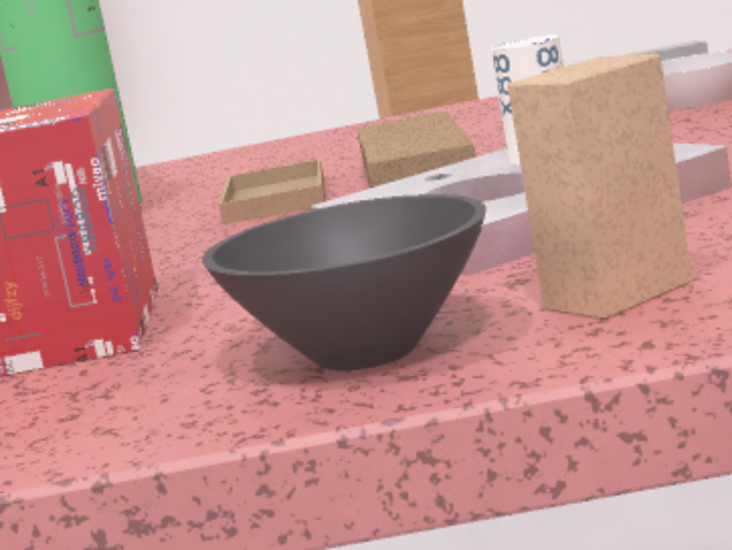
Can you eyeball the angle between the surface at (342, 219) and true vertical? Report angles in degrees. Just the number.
26
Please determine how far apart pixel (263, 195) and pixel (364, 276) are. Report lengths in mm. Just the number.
315
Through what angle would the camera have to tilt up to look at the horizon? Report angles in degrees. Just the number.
14
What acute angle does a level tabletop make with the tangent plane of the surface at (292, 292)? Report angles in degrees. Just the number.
61
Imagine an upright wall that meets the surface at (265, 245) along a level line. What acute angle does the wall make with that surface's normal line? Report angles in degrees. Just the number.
62
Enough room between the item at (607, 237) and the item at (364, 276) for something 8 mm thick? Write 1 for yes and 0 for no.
1
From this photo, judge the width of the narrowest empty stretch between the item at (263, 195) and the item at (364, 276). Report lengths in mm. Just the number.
188
